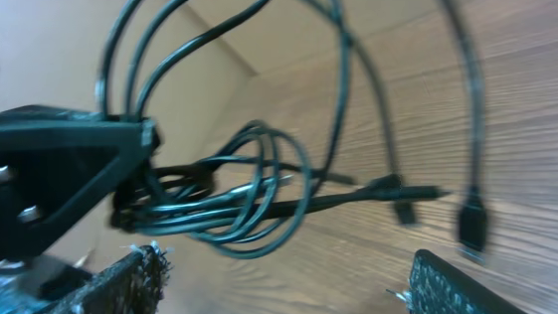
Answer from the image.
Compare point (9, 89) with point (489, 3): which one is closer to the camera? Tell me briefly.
It's point (489, 3).
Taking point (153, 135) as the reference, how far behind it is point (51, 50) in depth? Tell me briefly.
Roughly 68.3 cm.
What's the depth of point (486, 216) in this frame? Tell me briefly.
31.0 cm.
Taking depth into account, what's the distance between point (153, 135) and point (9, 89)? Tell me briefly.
Around 88.5 cm.
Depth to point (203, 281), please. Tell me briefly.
Around 59.7 cm.
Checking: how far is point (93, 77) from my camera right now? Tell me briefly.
About 88.8 cm from the camera.
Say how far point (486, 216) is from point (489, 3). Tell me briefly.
The distance is about 36.7 cm.
